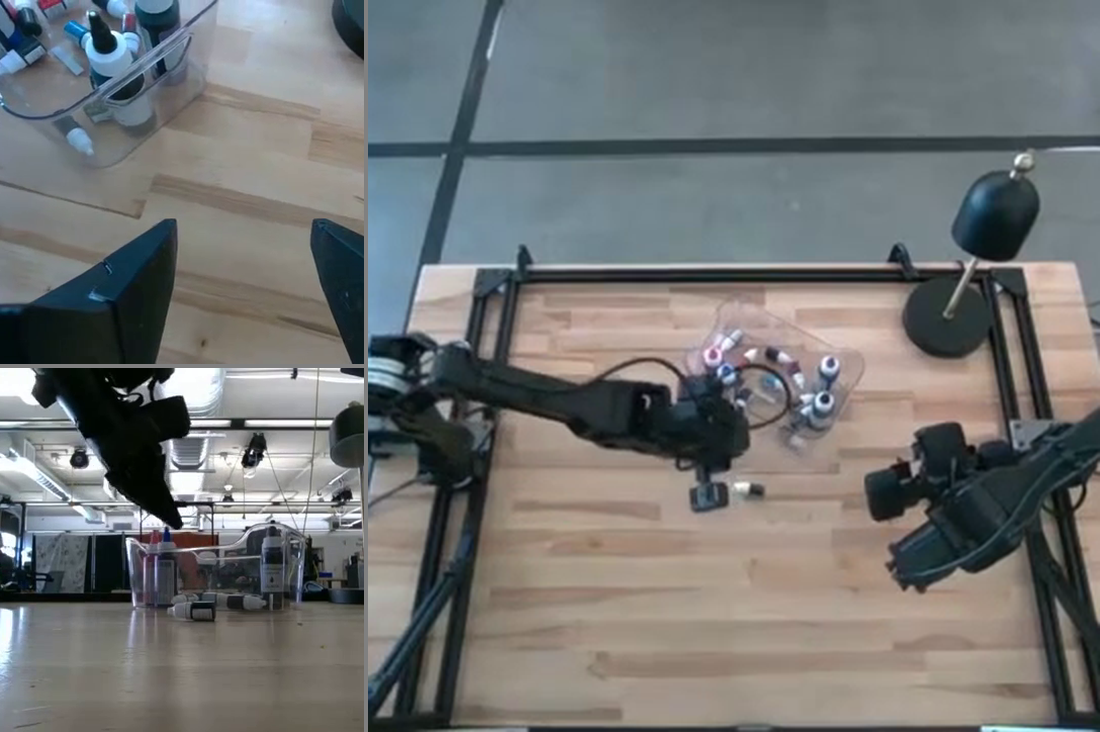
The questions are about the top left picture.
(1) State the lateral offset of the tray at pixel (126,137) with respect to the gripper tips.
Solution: 9.7 centimetres left.
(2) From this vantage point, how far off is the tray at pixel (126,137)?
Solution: 29.8 centimetres.
